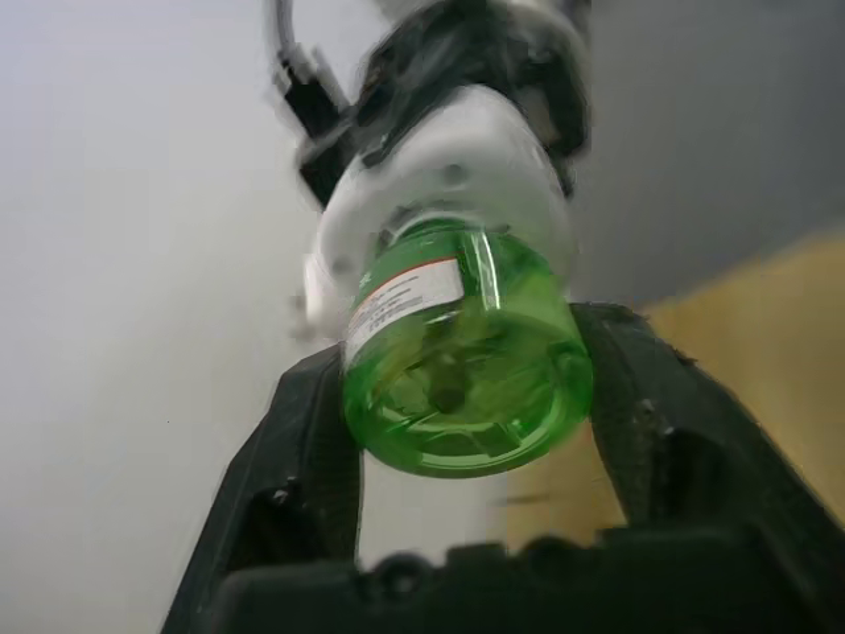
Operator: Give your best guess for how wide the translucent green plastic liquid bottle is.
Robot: 39 mm.
